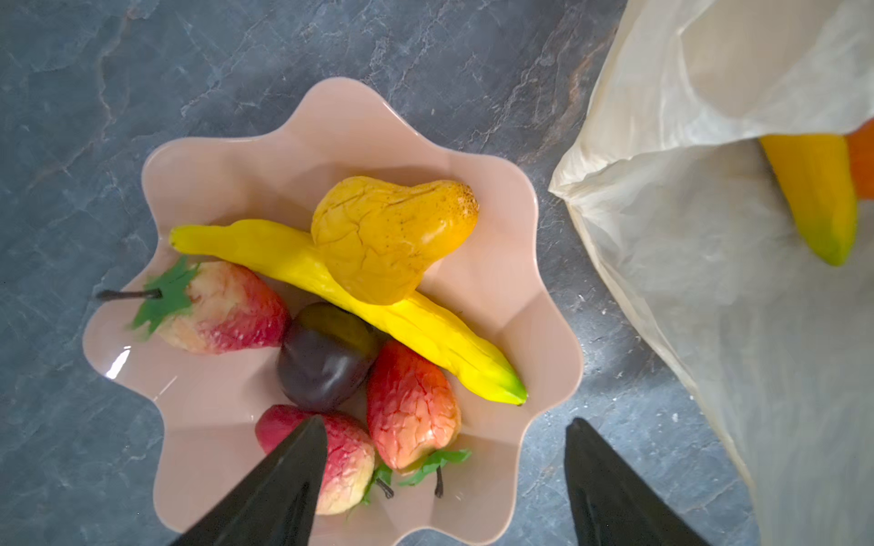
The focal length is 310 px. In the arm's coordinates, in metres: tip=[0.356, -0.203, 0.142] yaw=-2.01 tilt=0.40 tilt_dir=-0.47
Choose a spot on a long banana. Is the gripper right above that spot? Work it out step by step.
Long banana: at (449, 345)
Spot straight below the gripper: (436, 346)
Offset right in the image ≈ 0.008 m
Offset up in the image ≈ 0.002 m
Image right, in the arm's axes = (cos(yaw), sin(yaw)) = (cos(-2.01), sin(-2.01)) = (-0.425, -0.905)
Image up, in the arm's axes = (-sin(yaw), cos(yaw)) = (0.905, -0.425)
Move = offset right * image right + offset up * image up = 0.008 * (-0.425, -0.905) + 0.002 * (0.905, -0.425) = (-0.002, -0.008) m
Goal = tip + move = (0.356, -0.203) + (-0.002, -0.008) = (0.354, -0.211) m
Distance to move = sqrt((-0.002)^2 + (-0.008)^2) = 0.008 m
Lined up (within 0.02 m)? 0.008 < 0.02, so yes
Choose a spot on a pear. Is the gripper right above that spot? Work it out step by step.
Pear: at (387, 236)
Spot straight below the gripper: (436, 346)
Offset right in the image ≈ -0.023 m
Offset up in the image ≈ 0.061 m
Image right, in the arm's axes = (cos(yaw), sin(yaw)) = (cos(-2.01), sin(-2.01)) = (-0.425, -0.905)
Image up, in the arm's axes = (-sin(yaw), cos(yaw)) = (0.905, -0.425)
Move = offset right * image right + offset up * image up = -0.023 * (-0.425, -0.905) + 0.061 * (0.905, -0.425) = (0.065, -0.005) m
Goal = tip + move = (0.356, -0.203) + (0.065, -0.005) = (0.421, -0.208) m
Distance to move = sqrt(0.065^2 + (-0.005)^2) = 0.065 m
Lined up (within 0.02 m)? 0.065 >= 0.02, so no
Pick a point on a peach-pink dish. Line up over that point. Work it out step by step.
Peach-pink dish: at (330, 123)
Spot straight below the gripper: (436, 346)
Offset right in the image ≈ -0.055 m
Offset up in the image ≈ 0.117 m
Image right, in the arm's axes = (cos(yaw), sin(yaw)) = (cos(-2.01), sin(-2.01)) = (-0.425, -0.905)
Image up, in the arm's axes = (-sin(yaw), cos(yaw)) = (0.905, -0.425)
Move = offset right * image right + offset up * image up = -0.055 * (-0.425, -0.905) + 0.117 * (0.905, -0.425) = (0.129, 0.000) m
Goal = tip + move = (0.356, -0.203) + (0.129, 0.000) = (0.485, -0.203) m
Distance to move = sqrt(0.129^2 + 0.000^2) = 0.129 m
Already lined up (within 0.02 m)? 0.129 >= 0.02, so no
